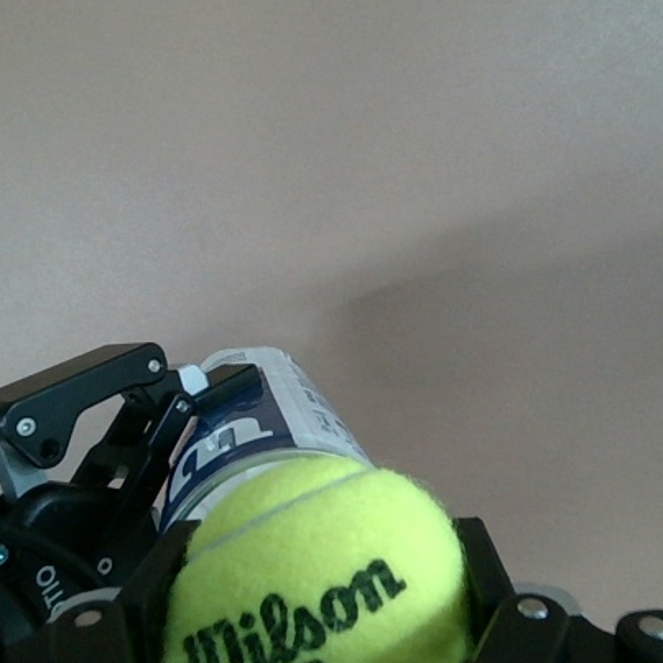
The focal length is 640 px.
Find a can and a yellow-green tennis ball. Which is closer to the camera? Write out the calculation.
Can: at (278, 423), depth ~ 19.2 cm
Yellow-green tennis ball: at (319, 588), depth ~ 11.1 cm
Comparison: 11.1 < 19.2
Closer to the camera: yellow-green tennis ball
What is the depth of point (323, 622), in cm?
10.9
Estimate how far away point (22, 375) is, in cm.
47.3
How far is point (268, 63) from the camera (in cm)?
39.5
